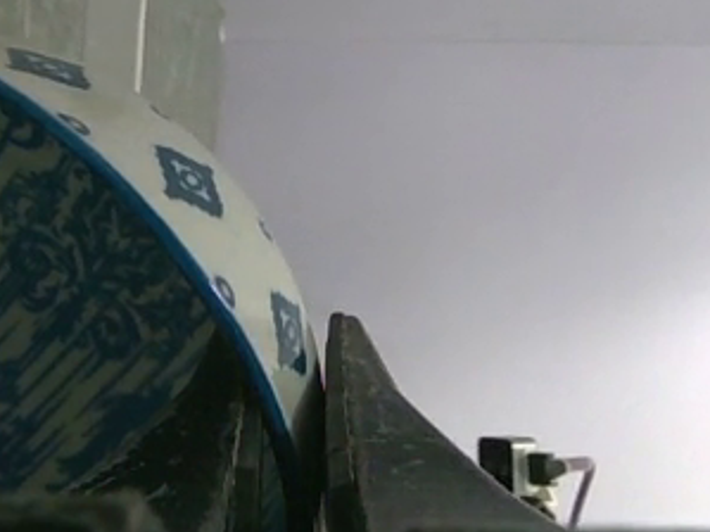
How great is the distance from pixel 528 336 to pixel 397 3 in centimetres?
36.7

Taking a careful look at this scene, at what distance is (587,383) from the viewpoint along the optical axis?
3.167 ft

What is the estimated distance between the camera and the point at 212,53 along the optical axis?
92.0 centimetres

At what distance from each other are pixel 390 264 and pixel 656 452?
32.6 cm

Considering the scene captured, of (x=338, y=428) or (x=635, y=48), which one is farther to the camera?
(x=635, y=48)

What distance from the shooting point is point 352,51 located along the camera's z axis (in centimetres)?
102.8

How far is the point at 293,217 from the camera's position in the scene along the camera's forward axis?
998mm

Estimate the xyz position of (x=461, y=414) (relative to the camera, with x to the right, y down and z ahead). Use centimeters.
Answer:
(10.8, 15.0, 96.3)

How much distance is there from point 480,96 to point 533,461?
1.578 ft

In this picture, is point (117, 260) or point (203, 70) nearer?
point (117, 260)

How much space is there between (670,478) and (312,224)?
444 mm

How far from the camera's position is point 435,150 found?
100.7cm

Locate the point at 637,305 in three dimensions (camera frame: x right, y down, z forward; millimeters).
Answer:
(291, 39, 977)

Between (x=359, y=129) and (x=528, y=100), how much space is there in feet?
0.609

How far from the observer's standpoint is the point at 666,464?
3.126 feet

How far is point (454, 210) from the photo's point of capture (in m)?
0.996

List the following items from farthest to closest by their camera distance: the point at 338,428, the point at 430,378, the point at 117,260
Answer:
the point at 430,378, the point at 117,260, the point at 338,428

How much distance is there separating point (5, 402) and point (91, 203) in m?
0.044

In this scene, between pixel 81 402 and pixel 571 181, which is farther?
pixel 571 181

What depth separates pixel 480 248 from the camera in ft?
3.245

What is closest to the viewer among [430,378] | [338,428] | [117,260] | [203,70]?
[338,428]

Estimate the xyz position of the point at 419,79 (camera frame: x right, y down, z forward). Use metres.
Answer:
(0.070, -0.206, 1.020)

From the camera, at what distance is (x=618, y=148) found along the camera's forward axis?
39.45 inches
